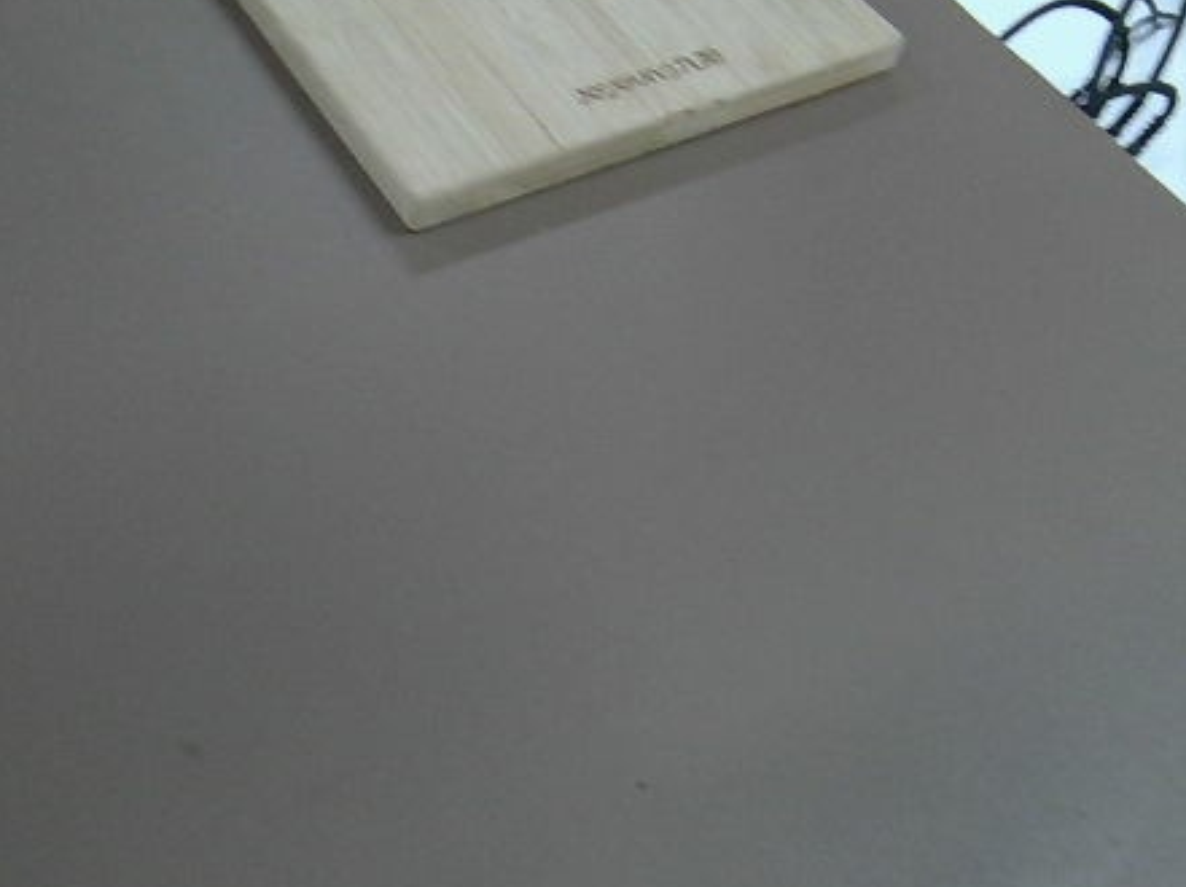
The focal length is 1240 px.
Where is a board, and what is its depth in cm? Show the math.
Location: (490, 57)
Edges: (294, 72), (872, 72)
Apparent size = 872 - 294 = 578 px
Real size ≈ 24.2 cm
Depth = focal length · real size / apparent size = 1240 · 24.2 / 578 = 51.9 cm
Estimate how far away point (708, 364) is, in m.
0.441
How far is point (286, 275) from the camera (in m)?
0.441
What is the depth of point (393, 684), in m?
0.361
